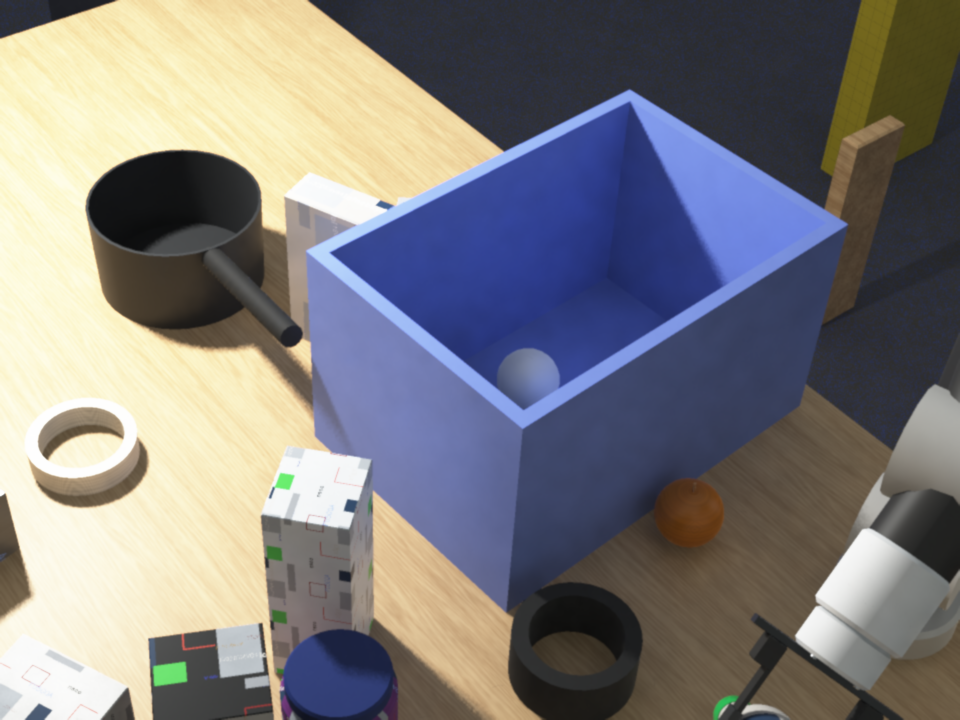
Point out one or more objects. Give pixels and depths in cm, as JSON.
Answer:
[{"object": "pot", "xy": [179, 221], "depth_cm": 159.8}]

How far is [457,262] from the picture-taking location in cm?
137.1

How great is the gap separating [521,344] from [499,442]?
1.178 ft

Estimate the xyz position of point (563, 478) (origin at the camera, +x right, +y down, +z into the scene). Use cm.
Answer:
(6.6, 9.3, 119.3)

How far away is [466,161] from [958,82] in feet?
6.832

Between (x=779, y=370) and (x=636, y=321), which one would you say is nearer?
(x=779, y=370)

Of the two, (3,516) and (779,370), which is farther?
(779,370)

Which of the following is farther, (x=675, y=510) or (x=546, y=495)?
(x=675, y=510)

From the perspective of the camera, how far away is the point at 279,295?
5.020ft

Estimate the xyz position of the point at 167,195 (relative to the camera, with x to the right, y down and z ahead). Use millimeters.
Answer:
(-324, -170, 1573)

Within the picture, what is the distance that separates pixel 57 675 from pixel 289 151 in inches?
33.06

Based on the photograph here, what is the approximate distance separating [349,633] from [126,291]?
0.522 metres

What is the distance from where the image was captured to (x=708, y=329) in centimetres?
122.3

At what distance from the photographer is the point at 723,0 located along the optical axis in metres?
3.650

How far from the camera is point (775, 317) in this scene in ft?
4.261

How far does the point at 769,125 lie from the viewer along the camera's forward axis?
3276 millimetres

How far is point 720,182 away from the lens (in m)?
1.374

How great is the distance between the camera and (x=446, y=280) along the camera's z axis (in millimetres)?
1375
